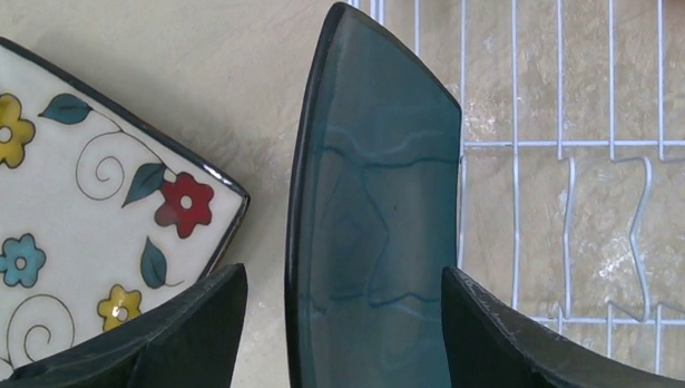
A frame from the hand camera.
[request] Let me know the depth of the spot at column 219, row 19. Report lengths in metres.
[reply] ~0.343 metres
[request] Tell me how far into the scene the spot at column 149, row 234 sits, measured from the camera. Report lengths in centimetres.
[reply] ~30.7 centimetres
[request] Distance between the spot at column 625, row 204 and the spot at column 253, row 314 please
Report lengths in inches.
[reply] ~10.3 inches
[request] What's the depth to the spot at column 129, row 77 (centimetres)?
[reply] ~34.9 centimetres
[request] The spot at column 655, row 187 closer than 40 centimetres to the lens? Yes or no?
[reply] yes
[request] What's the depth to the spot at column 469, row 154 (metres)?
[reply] ~0.319 metres
